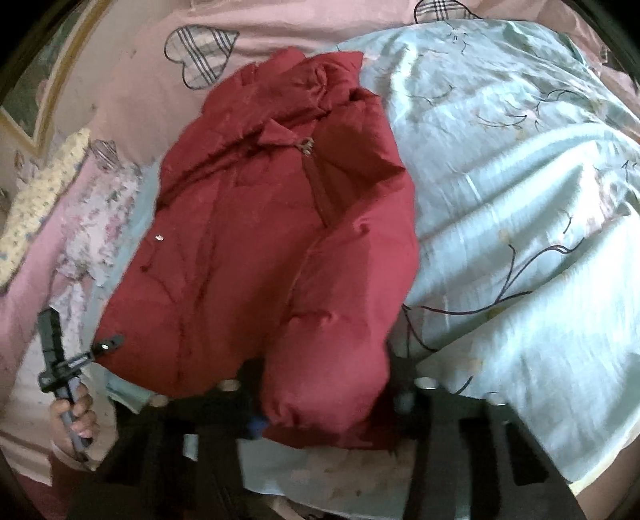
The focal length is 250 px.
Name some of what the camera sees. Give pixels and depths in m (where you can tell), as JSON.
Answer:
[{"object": "cuff", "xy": [320, 416], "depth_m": 0.073}, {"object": "floral cloth", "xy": [100, 224]}, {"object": "quilt", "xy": [520, 200], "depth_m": 0.119}, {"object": "jacket", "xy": [248, 248], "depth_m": 0.201}, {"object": "small patterned pillow", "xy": [36, 208]}]

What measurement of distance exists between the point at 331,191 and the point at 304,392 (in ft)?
0.492

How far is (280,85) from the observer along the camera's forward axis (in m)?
0.286

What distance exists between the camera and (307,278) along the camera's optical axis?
10.3 centimetres

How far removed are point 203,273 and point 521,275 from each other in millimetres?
276

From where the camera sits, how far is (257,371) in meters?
0.088

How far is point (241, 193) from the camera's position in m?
0.267

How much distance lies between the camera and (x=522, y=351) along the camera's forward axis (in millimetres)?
80

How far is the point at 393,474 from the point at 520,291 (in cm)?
10.9

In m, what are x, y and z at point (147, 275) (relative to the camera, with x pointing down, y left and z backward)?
(0.002, 0.288, -0.325)

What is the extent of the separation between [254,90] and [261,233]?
287 mm

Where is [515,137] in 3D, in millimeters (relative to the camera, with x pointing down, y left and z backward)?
(-126, -176, -149)

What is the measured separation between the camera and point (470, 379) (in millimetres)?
88

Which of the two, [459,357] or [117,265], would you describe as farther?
[117,265]

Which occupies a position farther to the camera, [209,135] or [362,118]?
[209,135]

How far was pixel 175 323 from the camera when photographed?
0.773ft

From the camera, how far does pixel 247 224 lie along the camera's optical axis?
22.1 cm

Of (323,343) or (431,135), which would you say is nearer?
(323,343)
